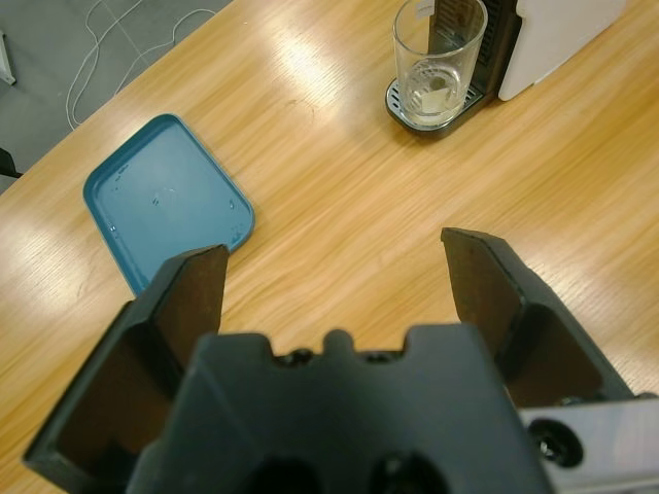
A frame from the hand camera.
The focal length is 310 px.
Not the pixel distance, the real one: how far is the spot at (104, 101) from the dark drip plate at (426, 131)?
1995 millimetres
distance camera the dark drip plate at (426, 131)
310 millimetres
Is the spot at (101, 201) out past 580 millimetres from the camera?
no
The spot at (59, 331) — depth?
375 millimetres
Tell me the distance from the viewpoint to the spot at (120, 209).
400 millimetres
